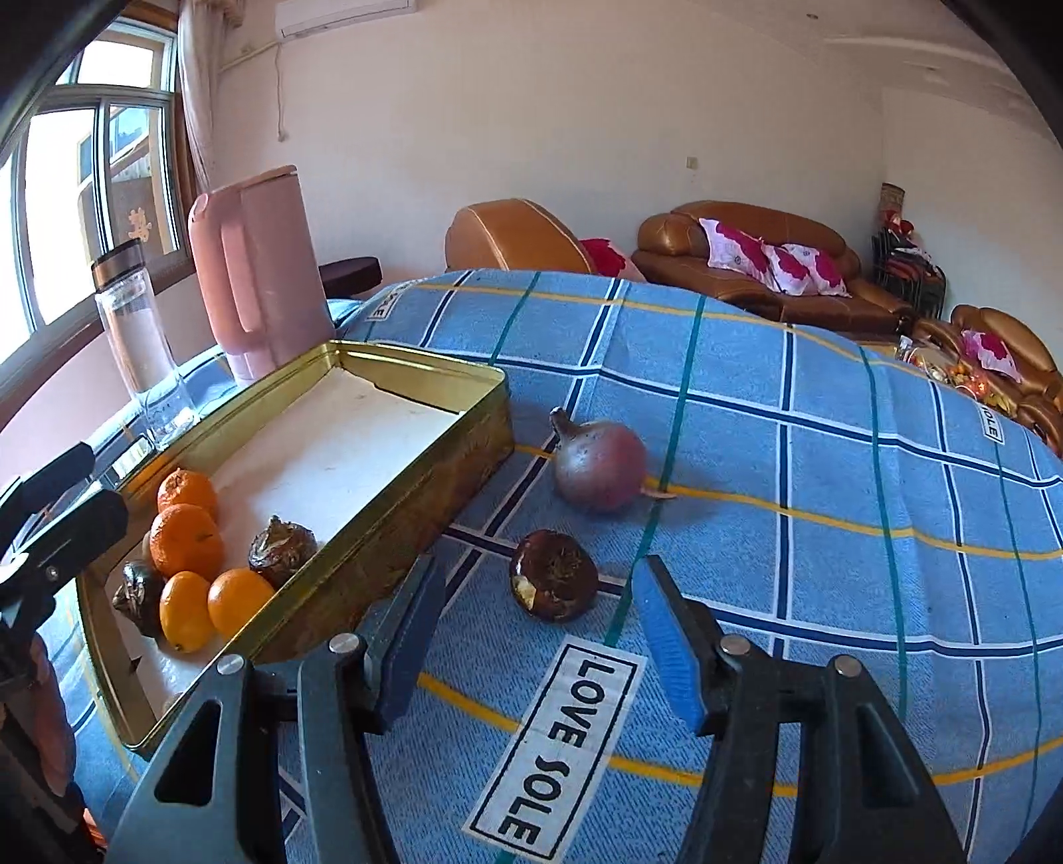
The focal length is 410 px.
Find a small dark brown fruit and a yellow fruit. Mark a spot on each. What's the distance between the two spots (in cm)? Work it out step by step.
Small dark brown fruit: pixel (551, 571), depth ~ 16.3 cm
Yellow fruit: pixel (241, 592), depth ~ 13.8 cm
Offset in the image plane ~ 13.6 cm
Depth offset = 16.3 - 13.8 = 2.5 cm
Distance = sqrt(offset in the image plane**2 + depth offset**2) = sqrt(13.6**2 + 2.5**2) = 13.8 cm
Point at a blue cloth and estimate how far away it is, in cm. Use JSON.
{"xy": [847, 511], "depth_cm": 19.9}
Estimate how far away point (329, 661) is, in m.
0.065
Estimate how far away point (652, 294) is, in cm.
32.4
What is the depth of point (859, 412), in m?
0.231
